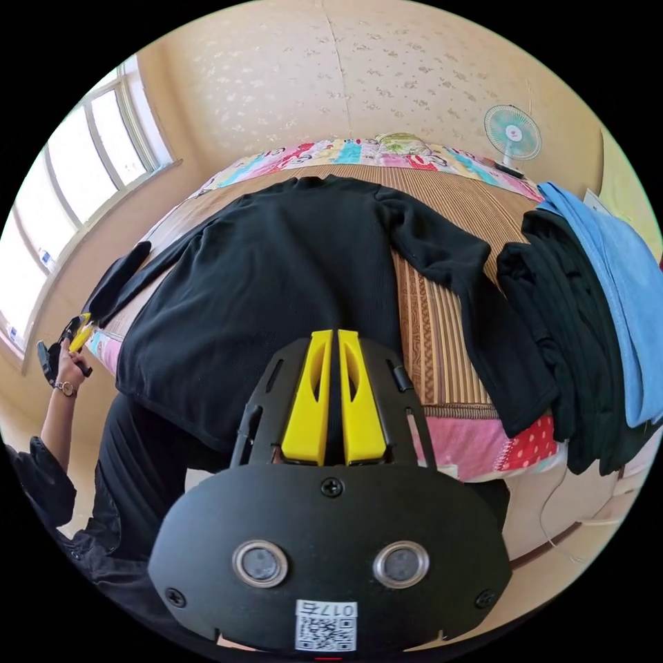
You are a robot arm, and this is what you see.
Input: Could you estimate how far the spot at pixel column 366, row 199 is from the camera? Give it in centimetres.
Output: 37.8 cm
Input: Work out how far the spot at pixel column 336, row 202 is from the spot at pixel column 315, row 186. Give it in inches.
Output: 6.5 in
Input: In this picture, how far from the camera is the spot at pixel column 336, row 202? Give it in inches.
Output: 15.7 in
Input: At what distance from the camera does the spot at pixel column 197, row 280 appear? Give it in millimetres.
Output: 334 mm
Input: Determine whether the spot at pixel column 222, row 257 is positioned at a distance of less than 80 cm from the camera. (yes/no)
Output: yes
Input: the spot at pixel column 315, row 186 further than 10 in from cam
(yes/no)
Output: yes
